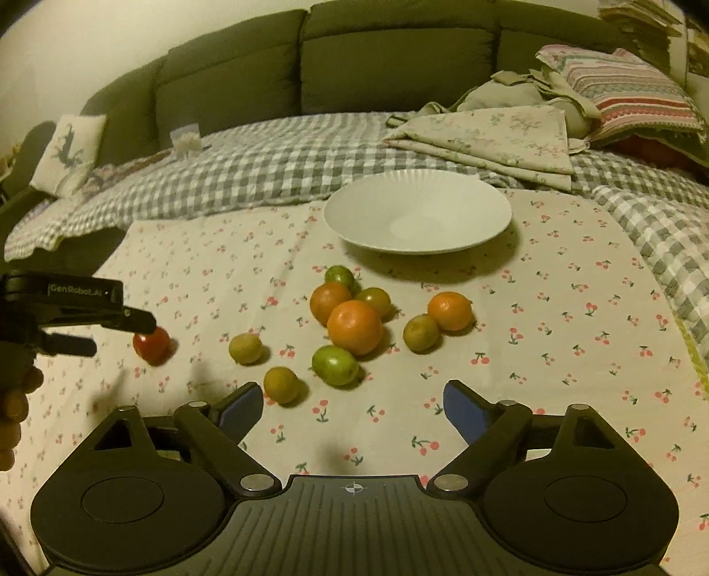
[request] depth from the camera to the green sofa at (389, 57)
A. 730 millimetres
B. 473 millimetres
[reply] A.
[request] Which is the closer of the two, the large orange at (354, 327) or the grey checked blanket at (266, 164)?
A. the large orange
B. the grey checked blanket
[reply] A.
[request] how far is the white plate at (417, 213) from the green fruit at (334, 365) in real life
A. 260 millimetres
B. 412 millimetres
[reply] A.
